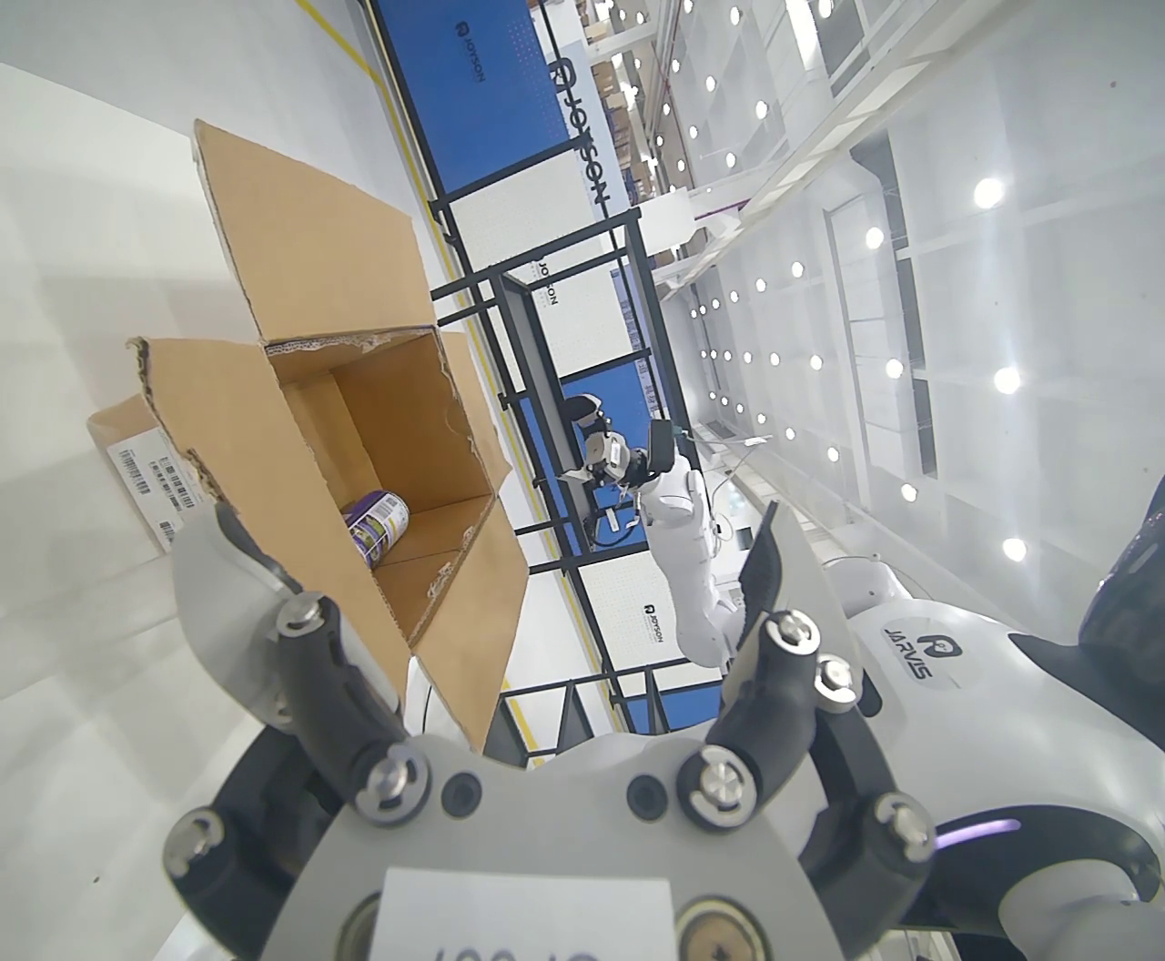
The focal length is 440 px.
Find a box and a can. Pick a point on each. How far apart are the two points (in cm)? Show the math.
Box: at (346, 399), depth ≈ 56.3 cm
Can: at (378, 519), depth ≈ 47.8 cm
Gap across the image ≈ 16.9 cm
Depth gap = 56.3 - 47.8 = 8.5 cm
Distance = √(gap across the image² + depth gap²) = √(16.9² + 8.5²) = 18.9 cm
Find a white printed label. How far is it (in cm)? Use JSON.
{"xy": [164, 489], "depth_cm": 29.3}
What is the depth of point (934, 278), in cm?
380.3
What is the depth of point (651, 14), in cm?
399.1
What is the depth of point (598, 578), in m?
3.54
